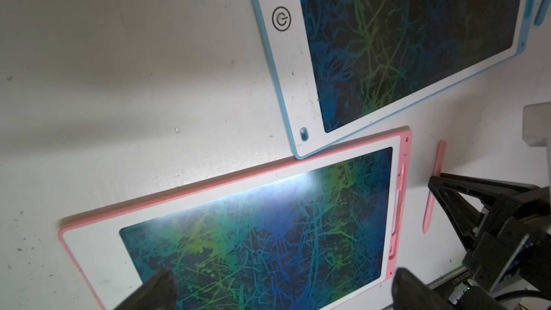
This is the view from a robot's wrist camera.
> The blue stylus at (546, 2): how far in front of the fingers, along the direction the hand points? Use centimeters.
22.6 centimeters.
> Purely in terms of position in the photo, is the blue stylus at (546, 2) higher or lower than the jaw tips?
Higher.
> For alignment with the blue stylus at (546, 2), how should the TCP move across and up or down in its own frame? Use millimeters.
Right by 288 millimeters, then up by 117 millimeters.
